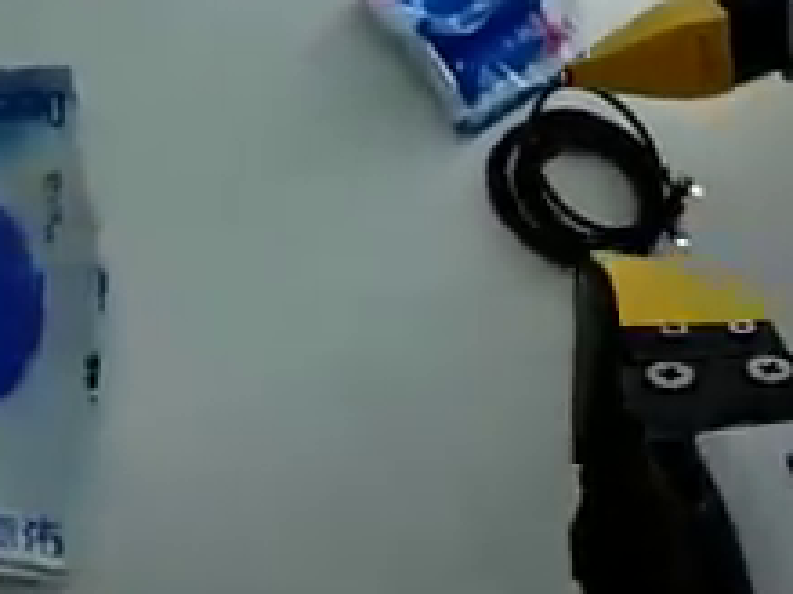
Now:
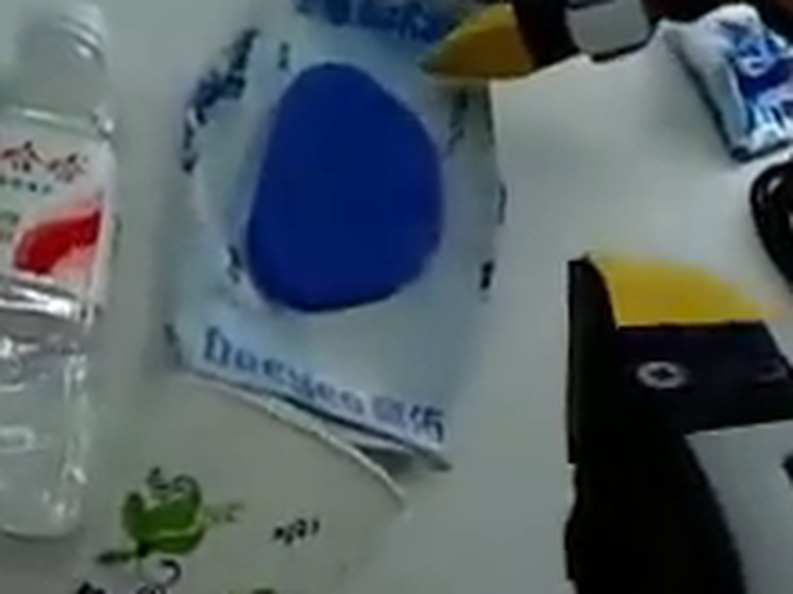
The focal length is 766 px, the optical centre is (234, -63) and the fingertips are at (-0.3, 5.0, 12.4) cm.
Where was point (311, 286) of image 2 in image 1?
out of view
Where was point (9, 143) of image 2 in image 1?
out of view
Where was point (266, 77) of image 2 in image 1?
out of view
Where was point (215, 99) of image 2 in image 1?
out of view
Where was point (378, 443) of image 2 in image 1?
out of view
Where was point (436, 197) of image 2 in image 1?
[33, 292]
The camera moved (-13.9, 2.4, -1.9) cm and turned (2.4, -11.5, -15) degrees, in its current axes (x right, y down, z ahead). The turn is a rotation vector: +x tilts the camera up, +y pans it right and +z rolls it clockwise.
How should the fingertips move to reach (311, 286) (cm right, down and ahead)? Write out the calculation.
Same point in image 1: out of view, so can't triangulate
Depth ≈ 24.3 cm
Right of the camera ≈ 2.7 cm
Down from the camera ≈ 12.0 cm
Offset = (right, down, depth) − fingertips = (2.7, 12.0, 24.3) − (-0.3, 5.0, 12.4) = (3.0, 7.0, 11.9) cm
Between the fingers? no
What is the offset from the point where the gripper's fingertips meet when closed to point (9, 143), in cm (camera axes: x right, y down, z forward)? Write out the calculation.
Same point in image 1: out of view, so can't triangulate
Depth ≈ 20.2 cm
Right of the camera ≈ -6.3 cm
Down from the camera ≈ 5.7 cm
Offset = (right, down, depth) − fingertips = (-6.3, 5.7, 20.2) − (-0.3, 5.0, 12.4) = (-6.0, 0.7, 7.8) cm
Between the fingers? no
